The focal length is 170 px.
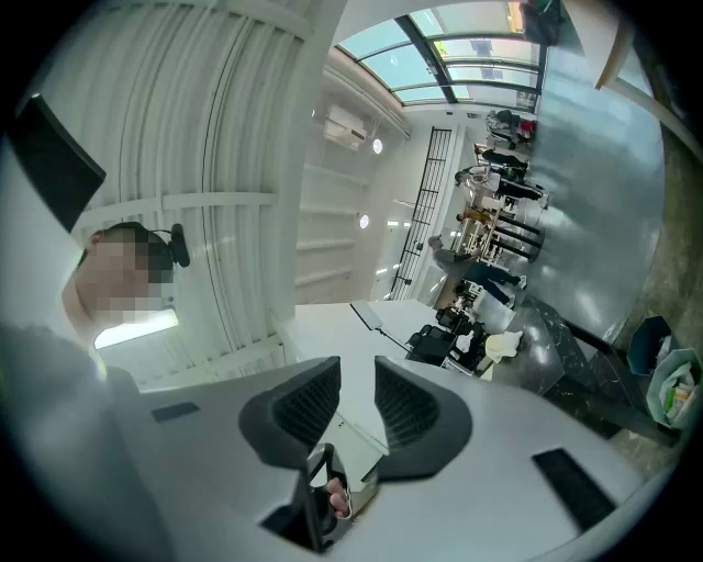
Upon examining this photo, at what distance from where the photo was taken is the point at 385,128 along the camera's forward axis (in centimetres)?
538.9

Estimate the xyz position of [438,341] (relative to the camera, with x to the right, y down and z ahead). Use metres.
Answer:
(1.239, 0.933, 2.126)

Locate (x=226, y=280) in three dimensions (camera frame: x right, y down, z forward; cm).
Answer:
(-139.8, 3.9, 158.3)

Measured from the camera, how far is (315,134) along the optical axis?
14.058 ft

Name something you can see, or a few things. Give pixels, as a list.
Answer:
- soap (503, 347)

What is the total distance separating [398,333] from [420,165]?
6530mm

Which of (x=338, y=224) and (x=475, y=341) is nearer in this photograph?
(x=475, y=341)

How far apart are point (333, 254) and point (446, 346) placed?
21.053 ft

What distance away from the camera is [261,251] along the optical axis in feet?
5.824

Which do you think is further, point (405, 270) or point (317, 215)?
point (405, 270)

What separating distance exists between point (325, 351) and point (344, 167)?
21.017ft

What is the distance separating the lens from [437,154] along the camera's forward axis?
16.832ft

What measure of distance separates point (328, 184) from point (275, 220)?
16.660 ft

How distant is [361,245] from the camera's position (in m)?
8.315

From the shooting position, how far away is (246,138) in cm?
111.9

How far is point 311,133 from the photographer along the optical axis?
13.710 feet

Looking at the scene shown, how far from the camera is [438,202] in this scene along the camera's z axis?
567.6 centimetres

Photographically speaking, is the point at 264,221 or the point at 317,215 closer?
the point at 264,221
